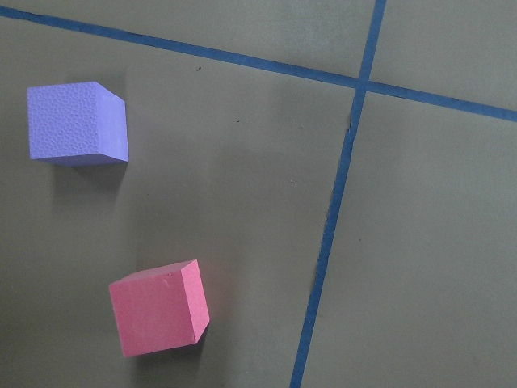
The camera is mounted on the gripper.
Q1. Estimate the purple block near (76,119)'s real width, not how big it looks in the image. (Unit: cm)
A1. 8

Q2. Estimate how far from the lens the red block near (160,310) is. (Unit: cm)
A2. 30

